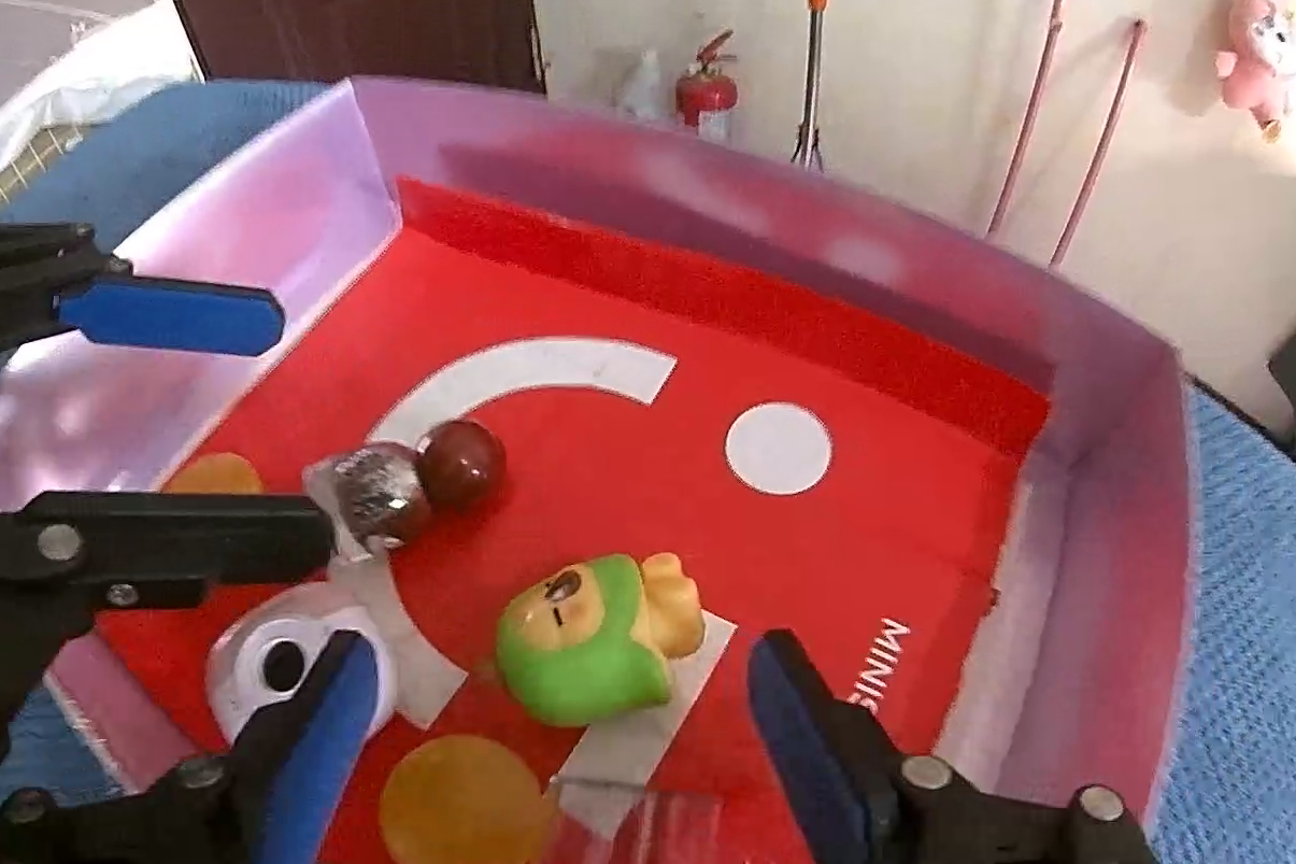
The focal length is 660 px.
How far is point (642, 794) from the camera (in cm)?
14.6
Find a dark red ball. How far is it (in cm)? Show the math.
Position in the image: (459, 464)
Edges: (421, 482), (502, 442)
Apparent size = √((502 - 421)² + (482 - 442)²) = 90 px
Real size ≈ 2.5 cm
Depth = focal length × real size / apparent size = 660 × 2.5 / 90 = 18.3 cm
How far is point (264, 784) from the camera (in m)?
0.07
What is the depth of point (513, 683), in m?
0.14
